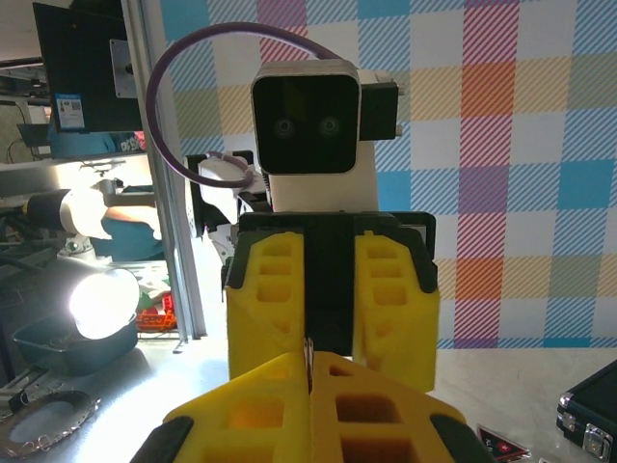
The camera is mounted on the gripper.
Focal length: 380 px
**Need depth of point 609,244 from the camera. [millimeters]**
roughly 693 millimeters

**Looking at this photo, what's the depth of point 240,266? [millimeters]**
roughly 136 millimeters

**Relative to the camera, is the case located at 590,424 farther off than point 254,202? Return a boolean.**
true

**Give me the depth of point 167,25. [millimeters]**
roughly 677 millimeters

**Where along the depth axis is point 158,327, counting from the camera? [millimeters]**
roughly 884 millimeters

